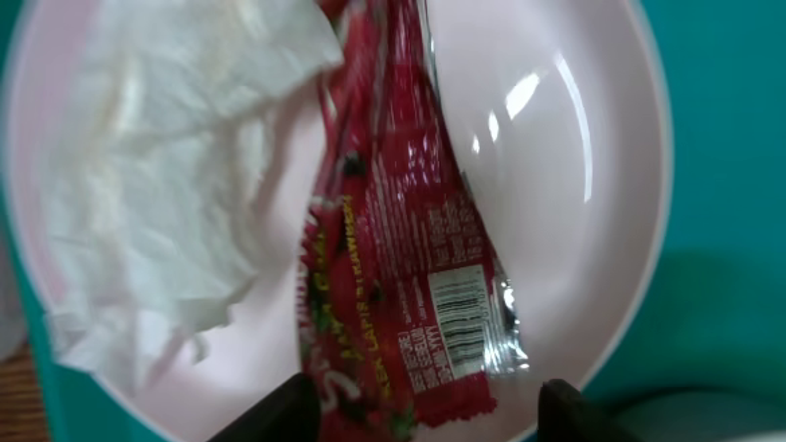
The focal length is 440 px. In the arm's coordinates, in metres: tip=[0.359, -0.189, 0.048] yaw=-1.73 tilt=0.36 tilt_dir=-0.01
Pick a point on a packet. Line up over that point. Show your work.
Packet: at (407, 313)
Spot straight below the gripper: (435, 344)
Gap right in the image ~ -0.008 m
Gap up in the image ~ 0.009 m
Image right, in the arm's axes = (cos(yaw), sin(yaw)) = (cos(-1.73), sin(-1.73)) = (-0.159, -0.987)
Image up, in the arm's axes = (-sin(yaw), cos(yaw)) = (0.987, -0.159)
Move = gap right * image right + gap up * image up = -0.008 * (-0.159, -0.987) + 0.009 * (0.987, -0.159) = (0.010, 0.006) m
Goal = tip + move = (0.359, -0.189) + (0.010, 0.006) = (0.369, -0.183) m
Distance to move = sqrt(0.010**2 + 0.006**2) = 0.012 m
Already lined up (within 0.02 m)? 0.012 < 0.02, so yes
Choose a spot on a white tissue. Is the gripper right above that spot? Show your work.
White tissue: at (204, 62)
Spot straight below the gripper: (435, 344)
Gap right in the image ~ -0.060 m
Gap up in the image ~ 0.077 m
Image right, in the arm's axes = (cos(yaw), sin(yaw)) = (cos(-1.73), sin(-1.73)) = (-0.159, -0.987)
Image up, in the arm's axes = (-sin(yaw), cos(yaw)) = (0.987, -0.159)
Move = gap right * image right + gap up * image up = -0.060 * (-0.159, -0.987) + 0.077 * (0.987, -0.159) = (0.086, 0.047) m
Goal = tip + move = (0.359, -0.189) + (0.086, 0.047) = (0.445, -0.142) m
Distance to move = sqrt(0.086**2 + 0.047**2) = 0.098 m
Lined up (within 0.02 m)? 0.098 >= 0.02, so no
